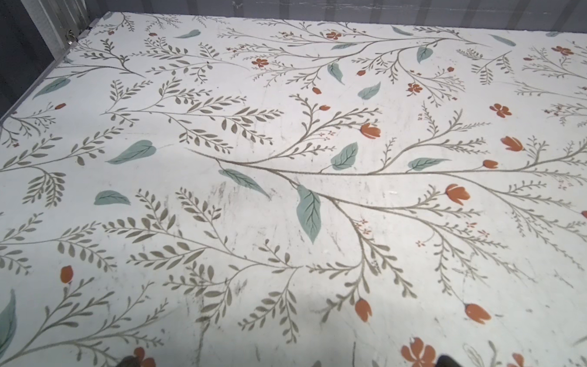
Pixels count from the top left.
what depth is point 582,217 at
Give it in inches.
about 7.4 in
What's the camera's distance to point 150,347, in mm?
about 129 mm
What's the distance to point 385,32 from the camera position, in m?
about 0.336 m
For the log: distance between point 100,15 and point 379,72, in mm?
about 358 mm
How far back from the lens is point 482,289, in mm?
about 154 mm
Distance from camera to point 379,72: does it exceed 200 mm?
yes
